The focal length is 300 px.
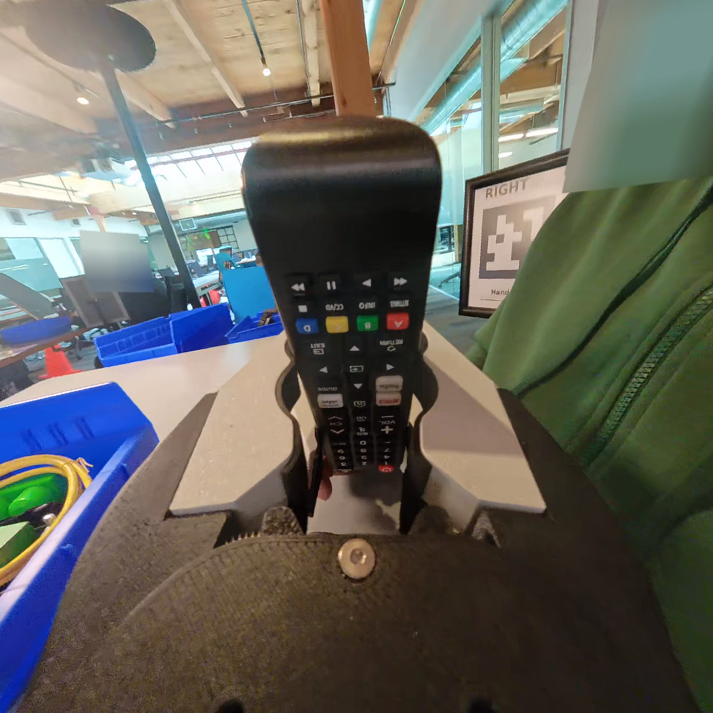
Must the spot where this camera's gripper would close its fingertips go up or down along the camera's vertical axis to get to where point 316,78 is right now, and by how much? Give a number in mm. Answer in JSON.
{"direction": "up", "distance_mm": 3961}

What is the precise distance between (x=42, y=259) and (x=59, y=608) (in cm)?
712.3

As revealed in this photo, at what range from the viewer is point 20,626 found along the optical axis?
0.511 ft

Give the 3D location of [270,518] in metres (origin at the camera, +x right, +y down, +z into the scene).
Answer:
(-0.017, 0.032, 0.059)

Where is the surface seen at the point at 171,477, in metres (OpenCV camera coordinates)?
(-0.042, 0.027, 0.068)

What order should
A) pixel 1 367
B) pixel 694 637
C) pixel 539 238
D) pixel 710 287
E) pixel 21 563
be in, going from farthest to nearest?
pixel 1 367, pixel 539 238, pixel 21 563, pixel 710 287, pixel 694 637

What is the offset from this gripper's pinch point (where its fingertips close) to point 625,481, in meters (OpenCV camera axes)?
(0.162, 0.092, 0.028)

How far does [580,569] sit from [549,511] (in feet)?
0.033

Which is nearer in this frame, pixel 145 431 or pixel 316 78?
pixel 145 431

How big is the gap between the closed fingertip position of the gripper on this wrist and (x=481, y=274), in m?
0.650

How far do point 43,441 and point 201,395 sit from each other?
19.3 centimetres

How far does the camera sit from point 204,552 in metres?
0.054

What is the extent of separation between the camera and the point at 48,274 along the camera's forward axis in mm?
4827

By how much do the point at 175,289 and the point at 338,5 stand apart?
184.5 centimetres

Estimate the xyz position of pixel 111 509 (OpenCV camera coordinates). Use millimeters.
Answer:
(-50, 31, 62)

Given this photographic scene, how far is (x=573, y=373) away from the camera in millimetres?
237

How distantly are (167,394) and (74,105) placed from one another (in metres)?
6.562

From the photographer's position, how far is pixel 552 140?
326.2cm

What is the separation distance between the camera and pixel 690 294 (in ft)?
0.566

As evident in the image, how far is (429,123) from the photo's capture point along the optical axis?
4124 millimetres

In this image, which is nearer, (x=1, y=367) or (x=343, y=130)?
(x=343, y=130)

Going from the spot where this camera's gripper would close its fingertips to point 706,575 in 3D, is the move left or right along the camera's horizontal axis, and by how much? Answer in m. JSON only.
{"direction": "right", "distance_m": 0.166}

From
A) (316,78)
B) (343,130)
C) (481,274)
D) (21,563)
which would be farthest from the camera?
(316,78)

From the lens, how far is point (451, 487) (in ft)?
0.215

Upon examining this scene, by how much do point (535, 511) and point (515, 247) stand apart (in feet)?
2.274

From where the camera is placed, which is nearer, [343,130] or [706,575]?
[343,130]

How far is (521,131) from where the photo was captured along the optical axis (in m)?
3.783
